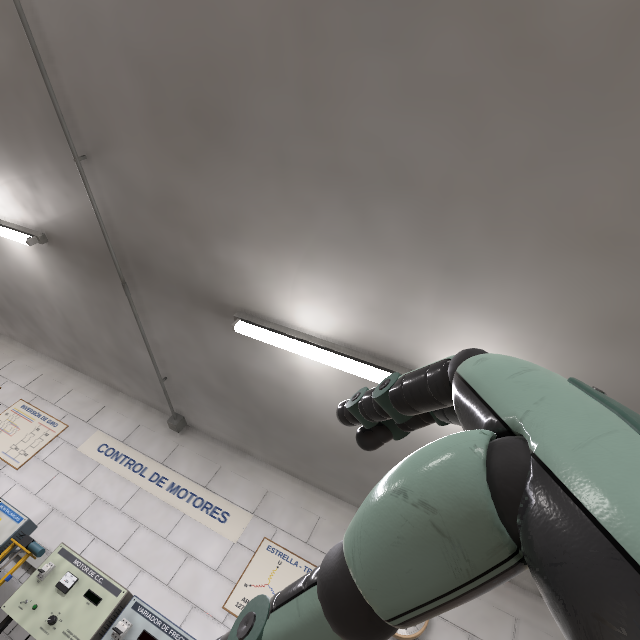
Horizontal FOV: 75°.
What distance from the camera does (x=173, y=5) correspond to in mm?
1381

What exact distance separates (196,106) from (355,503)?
8.134 feet

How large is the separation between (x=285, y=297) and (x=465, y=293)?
82.1 cm

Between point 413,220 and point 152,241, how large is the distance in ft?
4.645

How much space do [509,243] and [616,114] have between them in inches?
16.36

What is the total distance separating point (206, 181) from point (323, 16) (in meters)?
0.803

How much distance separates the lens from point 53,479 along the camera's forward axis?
3005mm

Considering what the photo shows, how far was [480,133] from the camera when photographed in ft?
3.853

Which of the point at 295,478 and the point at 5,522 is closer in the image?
the point at 5,522

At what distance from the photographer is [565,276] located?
129.2 centimetres

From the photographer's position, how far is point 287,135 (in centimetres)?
145.9

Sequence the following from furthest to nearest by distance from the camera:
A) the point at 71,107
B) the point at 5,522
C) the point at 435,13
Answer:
1. the point at 5,522
2. the point at 71,107
3. the point at 435,13

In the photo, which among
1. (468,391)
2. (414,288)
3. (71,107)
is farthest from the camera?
(71,107)

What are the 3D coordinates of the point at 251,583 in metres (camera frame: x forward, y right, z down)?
(2.459, -0.405, 1.556)

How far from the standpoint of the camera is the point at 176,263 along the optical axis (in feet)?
7.183

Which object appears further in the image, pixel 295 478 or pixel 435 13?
pixel 295 478

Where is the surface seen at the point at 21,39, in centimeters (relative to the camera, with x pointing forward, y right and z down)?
(178.8, -128.2, -120.5)

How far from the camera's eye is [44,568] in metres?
2.146

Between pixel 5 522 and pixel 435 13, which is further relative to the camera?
pixel 5 522

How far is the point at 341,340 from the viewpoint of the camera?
6.352 ft

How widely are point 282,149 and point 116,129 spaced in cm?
85.9

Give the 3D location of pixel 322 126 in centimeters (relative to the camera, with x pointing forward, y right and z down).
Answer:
(138.0, 0.8, -64.2)

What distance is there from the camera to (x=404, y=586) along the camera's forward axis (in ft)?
0.237
